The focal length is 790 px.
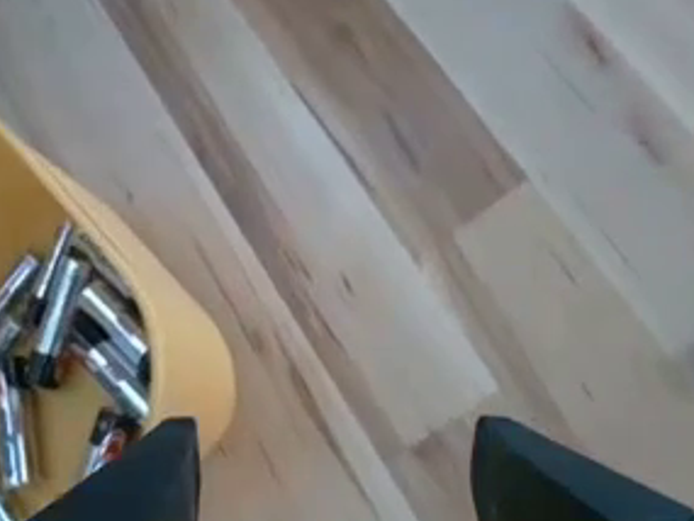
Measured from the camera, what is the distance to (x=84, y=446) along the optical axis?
275mm

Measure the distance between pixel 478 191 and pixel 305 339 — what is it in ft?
0.24

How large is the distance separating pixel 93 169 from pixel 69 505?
25.3 centimetres

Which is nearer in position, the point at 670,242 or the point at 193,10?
the point at 670,242

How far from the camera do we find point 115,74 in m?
0.31

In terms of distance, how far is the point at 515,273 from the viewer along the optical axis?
250mm

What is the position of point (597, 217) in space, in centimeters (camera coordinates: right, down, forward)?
(7.5, -1.2, 24.7)

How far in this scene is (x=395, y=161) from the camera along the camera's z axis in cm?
27.0

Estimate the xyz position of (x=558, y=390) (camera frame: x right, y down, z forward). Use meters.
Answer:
(0.062, 0.039, 0.239)

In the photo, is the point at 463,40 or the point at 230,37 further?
the point at 230,37

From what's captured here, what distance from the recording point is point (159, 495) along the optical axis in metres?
0.08

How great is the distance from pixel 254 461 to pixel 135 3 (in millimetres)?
188

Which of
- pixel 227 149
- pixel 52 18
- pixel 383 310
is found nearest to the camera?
pixel 383 310

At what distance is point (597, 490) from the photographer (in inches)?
3.19

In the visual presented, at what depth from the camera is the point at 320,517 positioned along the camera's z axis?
0.25 metres

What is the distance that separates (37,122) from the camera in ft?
1.05

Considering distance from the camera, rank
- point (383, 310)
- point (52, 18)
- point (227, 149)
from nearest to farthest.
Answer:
point (383, 310) → point (227, 149) → point (52, 18)

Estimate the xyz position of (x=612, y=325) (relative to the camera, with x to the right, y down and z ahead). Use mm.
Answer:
(77, 19, 239)

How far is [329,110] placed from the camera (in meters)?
0.28

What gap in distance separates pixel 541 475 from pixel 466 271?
0.17 meters

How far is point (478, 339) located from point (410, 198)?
0.171 ft

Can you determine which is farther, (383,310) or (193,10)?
(193,10)

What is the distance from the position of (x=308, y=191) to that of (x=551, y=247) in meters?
0.08
